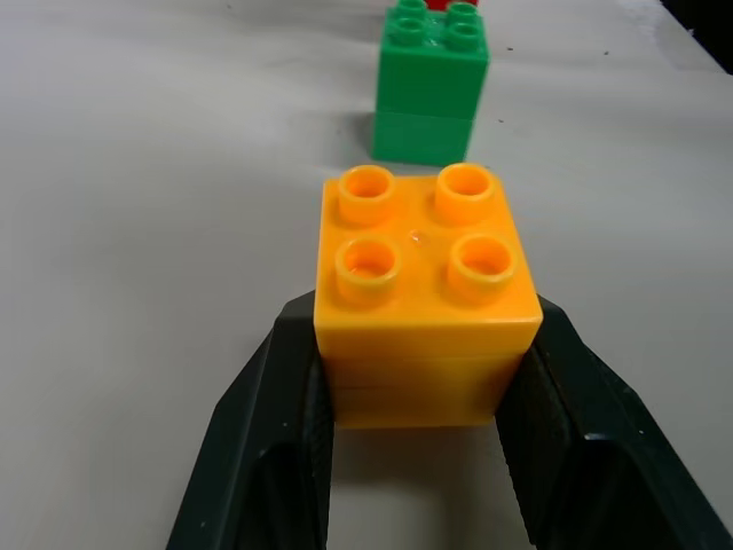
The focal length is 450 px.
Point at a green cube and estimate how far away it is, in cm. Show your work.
Pixel: (433, 56)
Edge pixels: (381, 54), (488, 62)
Apparent size = sqrt((488 - 381)^2 + (62 - 54)^2) = 107 px
Physical size ≈ 3.0 cm
Depth = focal length * physical size / apparent size = 450 * 3.0 / 107 = 12.6 cm
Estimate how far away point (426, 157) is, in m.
0.15
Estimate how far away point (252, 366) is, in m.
0.07
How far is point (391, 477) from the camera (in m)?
0.08
